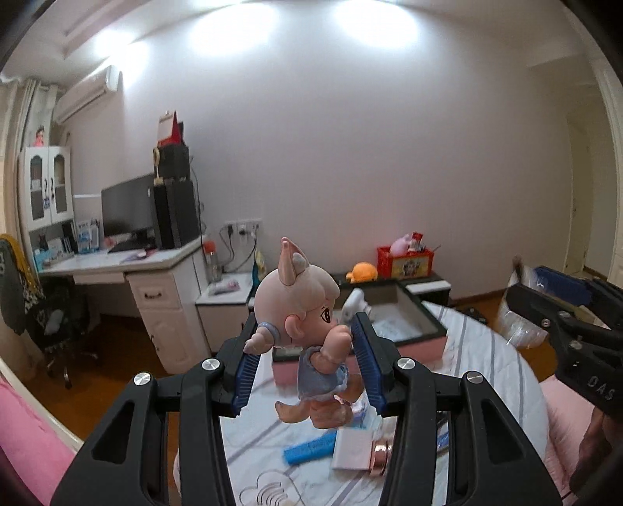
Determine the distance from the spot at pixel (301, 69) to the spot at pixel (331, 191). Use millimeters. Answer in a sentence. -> It's about 855 mm.
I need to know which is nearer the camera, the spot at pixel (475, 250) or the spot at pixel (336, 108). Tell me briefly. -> the spot at pixel (336, 108)
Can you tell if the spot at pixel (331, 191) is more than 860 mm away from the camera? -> Yes
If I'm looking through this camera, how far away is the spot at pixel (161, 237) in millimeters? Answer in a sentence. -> I'd say 1131 mm.
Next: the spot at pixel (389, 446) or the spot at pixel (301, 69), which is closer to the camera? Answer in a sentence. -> The spot at pixel (389, 446) is nearer the lens.
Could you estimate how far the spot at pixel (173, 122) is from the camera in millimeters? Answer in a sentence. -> I'd say 1054 mm.
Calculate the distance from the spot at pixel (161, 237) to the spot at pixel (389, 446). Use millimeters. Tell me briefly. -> approx 1321 mm
